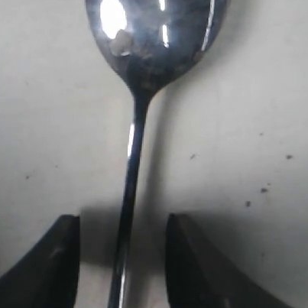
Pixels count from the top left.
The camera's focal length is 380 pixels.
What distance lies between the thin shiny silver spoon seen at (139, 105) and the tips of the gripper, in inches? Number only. 1.8
